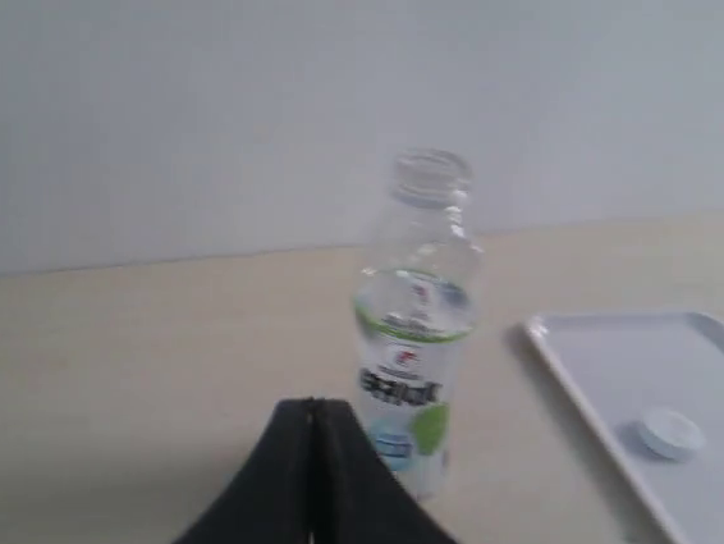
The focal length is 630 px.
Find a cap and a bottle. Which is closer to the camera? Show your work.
Cap: pixel (669, 435), depth ~ 45.7 cm
Bottle: pixel (415, 332), depth ~ 33.1 cm
Comparison: 33.1 < 45.7
Answer: bottle
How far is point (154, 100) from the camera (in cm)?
54.3
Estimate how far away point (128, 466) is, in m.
0.423
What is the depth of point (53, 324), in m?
0.547
